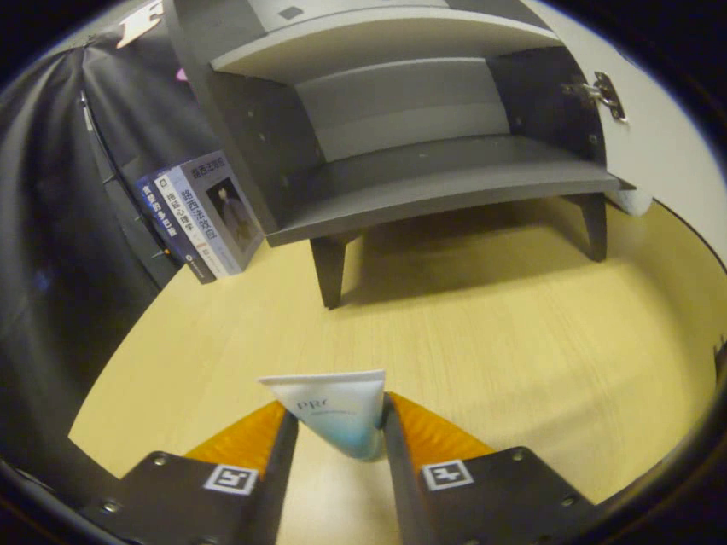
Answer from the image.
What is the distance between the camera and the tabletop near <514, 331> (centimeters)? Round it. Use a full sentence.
The tabletop near <514, 331> appears at a camera distance of 17 centimeters.
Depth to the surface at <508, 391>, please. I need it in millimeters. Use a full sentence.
The surface at <508, 391> is at a depth of 132 millimeters.
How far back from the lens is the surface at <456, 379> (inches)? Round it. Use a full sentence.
From where the picture was taken, the surface at <456, 379> is about 6 inches away.
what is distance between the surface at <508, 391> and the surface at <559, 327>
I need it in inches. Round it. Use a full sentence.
The surface at <508, 391> and the surface at <559, 327> sit about 3 inches from each other.
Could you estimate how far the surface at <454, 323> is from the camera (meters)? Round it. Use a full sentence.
From where the picture was taken, the surface at <454, 323> is about 0.18 meters away.
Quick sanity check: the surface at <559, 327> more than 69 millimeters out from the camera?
yes
